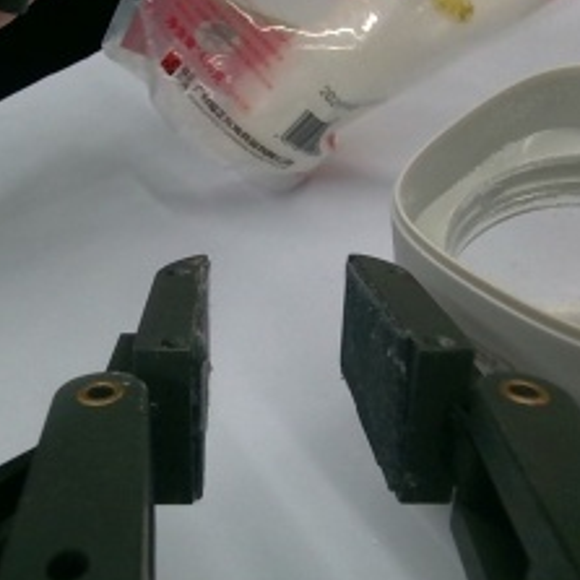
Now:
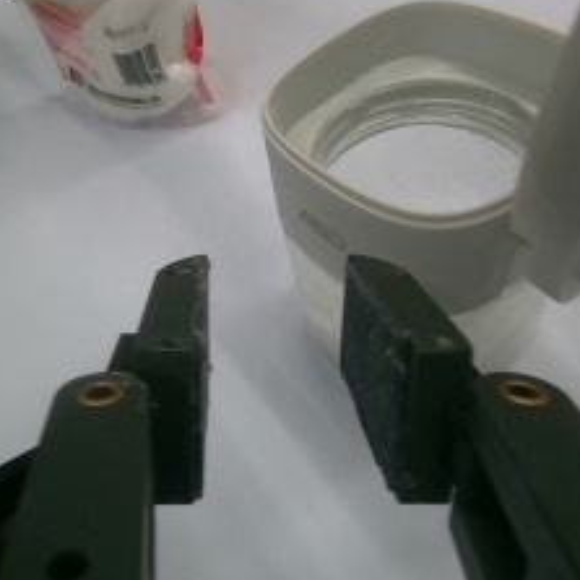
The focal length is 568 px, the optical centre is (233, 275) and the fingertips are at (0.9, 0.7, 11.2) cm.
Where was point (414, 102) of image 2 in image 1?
[561, 182]
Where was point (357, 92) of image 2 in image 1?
[490, 173]
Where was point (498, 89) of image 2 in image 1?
out of view
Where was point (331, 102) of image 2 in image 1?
[460, 186]
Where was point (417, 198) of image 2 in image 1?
[542, 287]
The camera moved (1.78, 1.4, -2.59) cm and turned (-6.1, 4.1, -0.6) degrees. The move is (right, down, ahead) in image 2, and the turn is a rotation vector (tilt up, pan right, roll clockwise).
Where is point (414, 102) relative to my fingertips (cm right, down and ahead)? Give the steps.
In image 1: (561, 182)
Lens distortion: small
With the camera's turn undone = (561, 182) rotated by (6.1, -4.1, 0.6) degrees = (517, 127)
Parallax in x = 517 − 414 = 103 px
Pixels from centre = 517 − 233 = 284 px
Depth = (focal length × move right − pixels from centre × move ahead) ÷ parallax = (568 × 1.78 − 284 × (-2.59)) ÷ 103 = (1011.04 − (-735.56)) ÷ 103 = 1746.6 ÷ 103 = 17.0 cm
Right of the camera = (x − centre x) × depth ÷ focal length = (414 − 233) × 17.0 ÷ 568 = 5.4 cm
Down from the camera = (y − centre y) × depth ÷ focal length = (102 − 275) × 17.0 ÷ 568 = -5.2 cm
Offset = (right, down, depth) − fingertips = (5.4, -5.2, 17.0) − (0.9, 0.7, 11.2) = (4.5, -5.9, 5.8) cm
Would the fingertips close on that exact spot? no
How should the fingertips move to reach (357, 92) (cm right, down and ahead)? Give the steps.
In image 1: (490, 173)
Lens distortion: small
With the camera's turn undone = (490, 173) rotated by (6.1, -4.1, 0.6) degrees = (449, 116)
Parallax in x = 449 − 357 = 92 px
Pixels from centre = 449 − 233 = 216 px
Depth = (focal length × move right − pixels from centre × move ahead) ÷ parallax = (568 × 1.78 − 216 × (-2.59)) ÷ 92 = (1011.04 − (-559.44)) ÷ 92 = 1570.48 ÷ 92 = 17.1 cm
Right of the camera = (x − centre x) × depth ÷ focal length = (357 − 233) × 17.1 ÷ 568 = 3.7 cm
Down from the camera = (y − centre y) × depth ÷ focal length = (92 − 275) × 17.1 ÷ 568 = -5.5 cm
Offset = (right, down, depth) − fingertips = (3.7, -5.5, 17.1) − (0.9, 0.7, 11.2) = (2.8, -6.2, 5.9) cm
Would the fingertips close on that exact spot? no
